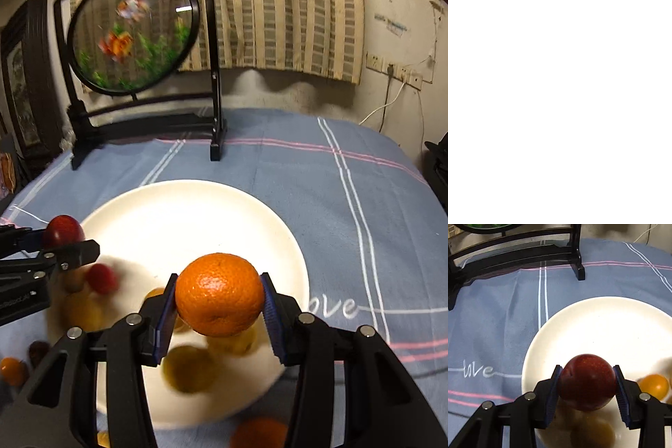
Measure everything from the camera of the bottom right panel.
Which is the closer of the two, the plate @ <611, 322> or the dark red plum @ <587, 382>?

The dark red plum.

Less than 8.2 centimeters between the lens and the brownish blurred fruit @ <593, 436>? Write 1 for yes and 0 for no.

0

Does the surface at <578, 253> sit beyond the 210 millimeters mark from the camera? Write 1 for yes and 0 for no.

1

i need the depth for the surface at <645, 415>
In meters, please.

Roughly 0.056 meters.

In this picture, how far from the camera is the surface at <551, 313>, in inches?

Roughly 10.2 inches.

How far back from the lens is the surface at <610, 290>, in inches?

Roughly 11.3 inches.

